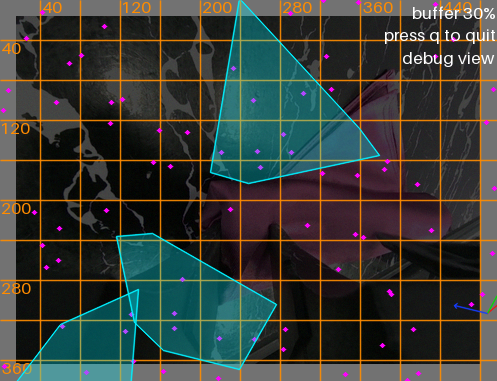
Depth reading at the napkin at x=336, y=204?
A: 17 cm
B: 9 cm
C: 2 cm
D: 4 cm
A
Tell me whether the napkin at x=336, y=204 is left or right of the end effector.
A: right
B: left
A
